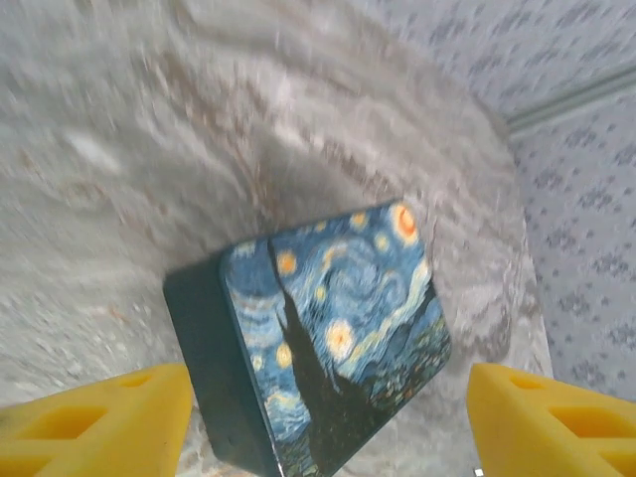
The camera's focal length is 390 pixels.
Guess how far the box @ (339, 338) is from the lens. Measure in centimeters. Number only. Answer: 22
Which one's nearer, the spot at (1, 123) or the spot at (79, 67)? Answer: spot at (1, 123)
Need depth of the spot at (474, 412) from the camera. Measure in centimeters. Number only. Answer: 9
